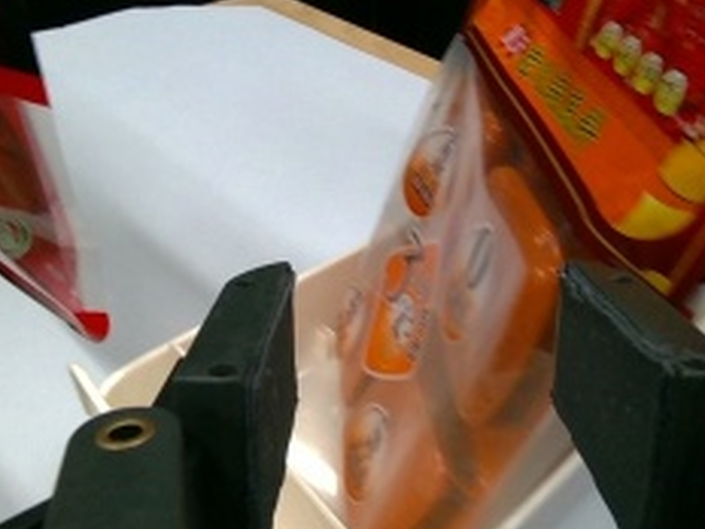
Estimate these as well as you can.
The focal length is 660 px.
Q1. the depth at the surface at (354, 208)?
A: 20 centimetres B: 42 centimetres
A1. B

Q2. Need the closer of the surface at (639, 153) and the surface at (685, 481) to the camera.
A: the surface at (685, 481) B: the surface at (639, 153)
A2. A

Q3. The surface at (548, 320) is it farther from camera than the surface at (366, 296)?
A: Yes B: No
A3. B

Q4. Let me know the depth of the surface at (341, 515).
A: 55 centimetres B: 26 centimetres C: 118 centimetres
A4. B

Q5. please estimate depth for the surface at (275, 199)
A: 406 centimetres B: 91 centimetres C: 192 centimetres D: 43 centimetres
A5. D

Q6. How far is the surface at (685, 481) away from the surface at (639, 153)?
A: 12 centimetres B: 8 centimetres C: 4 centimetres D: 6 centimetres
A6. B

